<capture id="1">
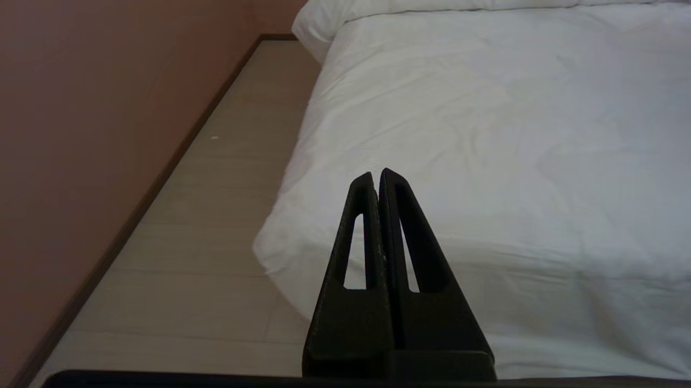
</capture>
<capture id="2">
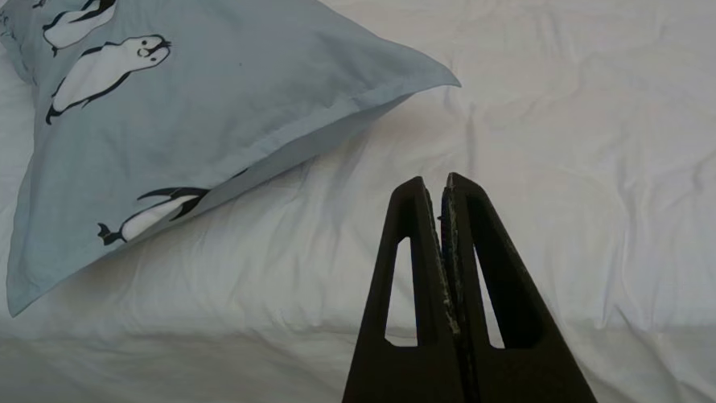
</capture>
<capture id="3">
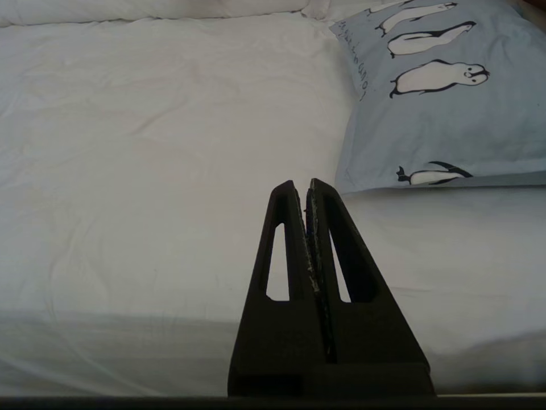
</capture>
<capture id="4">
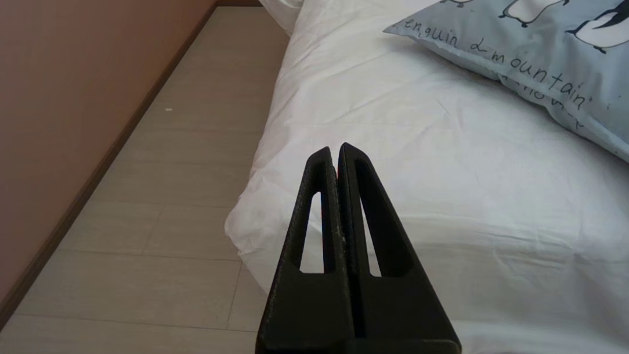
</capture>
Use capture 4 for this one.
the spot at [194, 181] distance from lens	1288 mm
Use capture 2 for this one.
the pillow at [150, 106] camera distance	420 mm
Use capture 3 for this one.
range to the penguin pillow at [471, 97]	425 mm
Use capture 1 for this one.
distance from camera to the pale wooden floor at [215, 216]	1263 mm
